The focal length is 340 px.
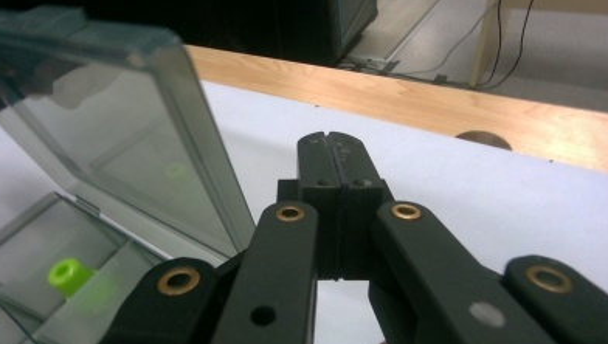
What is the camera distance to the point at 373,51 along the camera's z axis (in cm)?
178.8

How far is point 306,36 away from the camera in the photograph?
4.785ft

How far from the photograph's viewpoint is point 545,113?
12.22 inches

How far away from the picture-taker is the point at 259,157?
30.0cm

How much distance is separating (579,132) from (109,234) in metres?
0.385

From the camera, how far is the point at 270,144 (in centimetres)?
31.0

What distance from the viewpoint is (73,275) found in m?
0.196

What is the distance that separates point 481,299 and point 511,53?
1.747 meters

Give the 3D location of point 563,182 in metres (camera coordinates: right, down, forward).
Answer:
(0.180, 0.007, 0.232)

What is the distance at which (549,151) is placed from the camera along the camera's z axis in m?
0.279

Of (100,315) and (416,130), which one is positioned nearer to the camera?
(100,315)

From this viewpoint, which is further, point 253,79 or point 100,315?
point 253,79

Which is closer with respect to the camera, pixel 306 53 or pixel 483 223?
pixel 483 223

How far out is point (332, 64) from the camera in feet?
5.054

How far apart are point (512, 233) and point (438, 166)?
0.070 meters

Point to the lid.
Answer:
(123, 129)

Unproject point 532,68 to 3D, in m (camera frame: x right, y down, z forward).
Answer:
(0.970, -0.438, 1.416)

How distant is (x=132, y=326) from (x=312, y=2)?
4.864 feet
